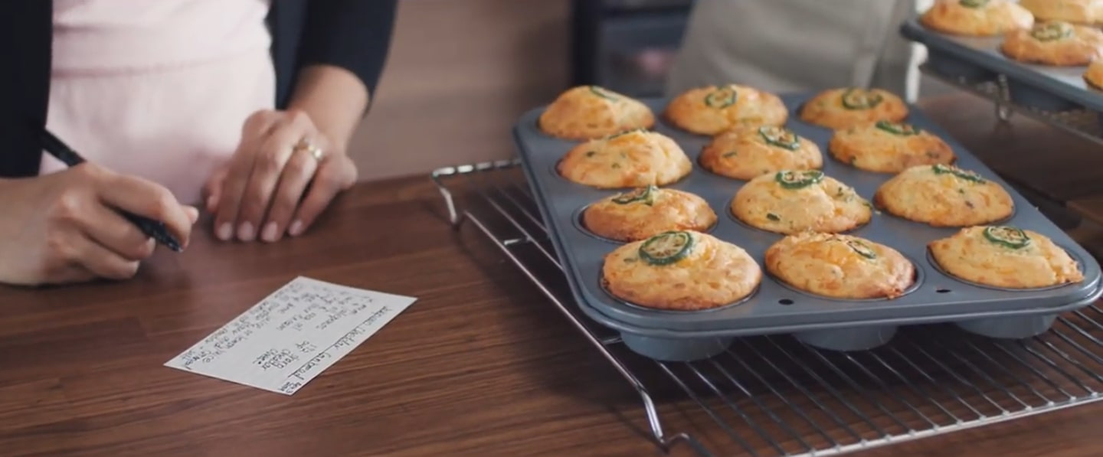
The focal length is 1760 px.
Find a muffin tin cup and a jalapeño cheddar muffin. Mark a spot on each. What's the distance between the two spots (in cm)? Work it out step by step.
Muffin tin cup: pixel (676, 347), depth ≈ 88.3 cm
Jalapeño cheddar muffin: pixel (681, 272), depth ≈ 87.2 cm
Gap in the image plane ≈ 3.8 cm
Depth gap = 88.3 − 87.2 = 1.1 cm
Distance = √(gap in the image plane² + depth gap²) = √(3.8² + 1.1²) = 4.0 cm
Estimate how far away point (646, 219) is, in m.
0.955
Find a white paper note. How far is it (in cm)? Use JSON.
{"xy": [292, 336], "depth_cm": 93.7}
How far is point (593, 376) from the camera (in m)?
0.889
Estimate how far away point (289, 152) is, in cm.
111.1
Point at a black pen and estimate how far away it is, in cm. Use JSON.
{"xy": [133, 218], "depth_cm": 100.6}
